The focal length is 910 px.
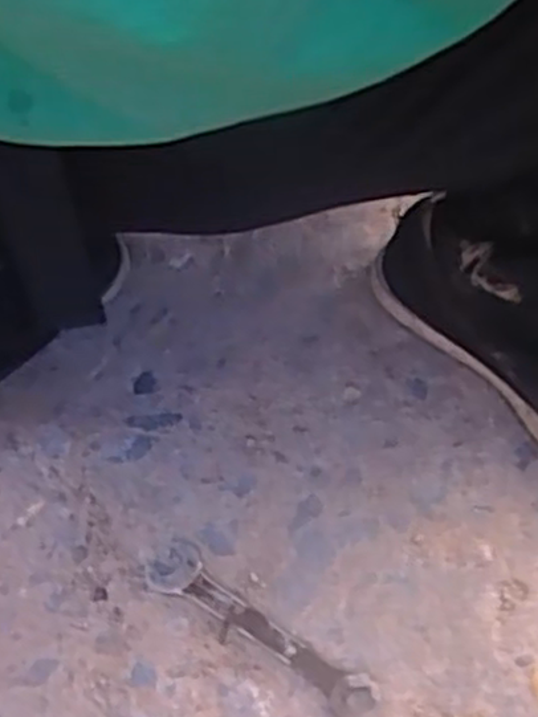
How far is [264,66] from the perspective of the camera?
0.888 ft

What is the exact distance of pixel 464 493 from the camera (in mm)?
553

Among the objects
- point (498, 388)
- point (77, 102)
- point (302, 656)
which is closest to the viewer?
point (77, 102)

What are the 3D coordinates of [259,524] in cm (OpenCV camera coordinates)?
(-0.6, 10.4, 55.7)

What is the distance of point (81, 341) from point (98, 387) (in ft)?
0.120

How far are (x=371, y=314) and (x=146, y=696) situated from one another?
0.292 metres

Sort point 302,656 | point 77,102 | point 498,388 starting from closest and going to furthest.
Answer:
point 77,102
point 302,656
point 498,388

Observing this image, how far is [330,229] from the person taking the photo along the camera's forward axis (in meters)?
0.662

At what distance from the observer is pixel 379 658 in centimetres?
50.2

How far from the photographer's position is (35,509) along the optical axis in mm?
578

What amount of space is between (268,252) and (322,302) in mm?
56

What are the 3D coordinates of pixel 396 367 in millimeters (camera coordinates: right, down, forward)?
(85, 8, 603)

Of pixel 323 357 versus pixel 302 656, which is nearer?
pixel 302 656

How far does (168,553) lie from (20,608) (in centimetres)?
9.6

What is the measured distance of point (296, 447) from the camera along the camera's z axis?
58.1cm

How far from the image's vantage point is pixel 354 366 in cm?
60.6

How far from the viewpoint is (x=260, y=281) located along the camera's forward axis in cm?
64.9

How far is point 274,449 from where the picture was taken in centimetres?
58.2

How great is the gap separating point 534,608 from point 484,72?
1.000 feet

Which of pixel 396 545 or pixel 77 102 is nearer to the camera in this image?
pixel 77 102

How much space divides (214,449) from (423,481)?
137 millimetres

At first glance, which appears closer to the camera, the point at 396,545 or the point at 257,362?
the point at 396,545

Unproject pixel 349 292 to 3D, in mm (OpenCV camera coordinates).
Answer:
(56, -43, 640)
